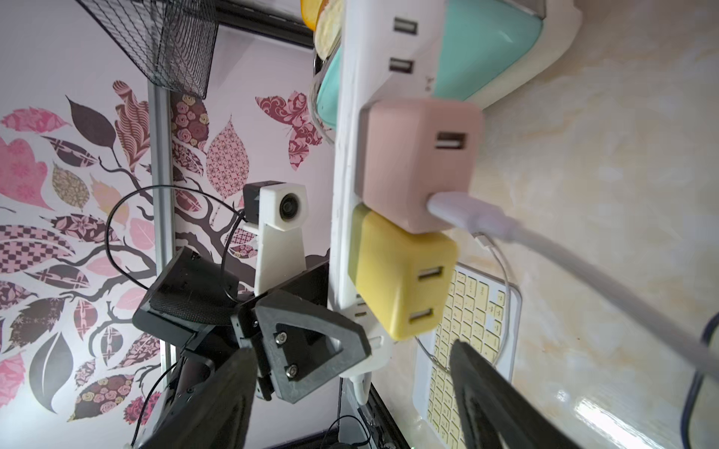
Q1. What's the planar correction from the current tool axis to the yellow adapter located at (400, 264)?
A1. Right by 17 millimetres, up by 33 millimetres.

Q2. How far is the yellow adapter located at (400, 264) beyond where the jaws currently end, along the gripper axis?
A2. 11 millimetres.

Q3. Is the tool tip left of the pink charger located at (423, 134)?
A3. Yes.

